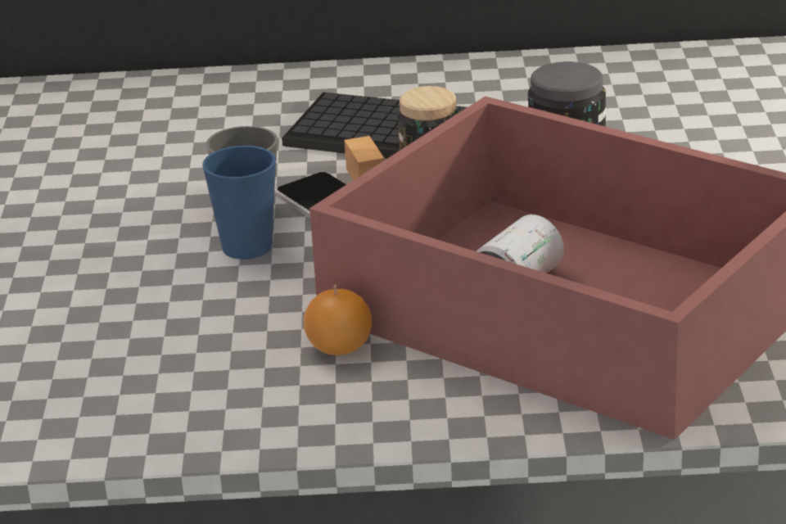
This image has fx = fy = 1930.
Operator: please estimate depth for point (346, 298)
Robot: about 1.82 m
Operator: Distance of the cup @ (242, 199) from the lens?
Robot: about 1.97 m
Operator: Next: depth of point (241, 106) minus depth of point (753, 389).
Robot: about 0.60 m
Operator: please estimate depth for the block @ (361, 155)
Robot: about 2.14 m
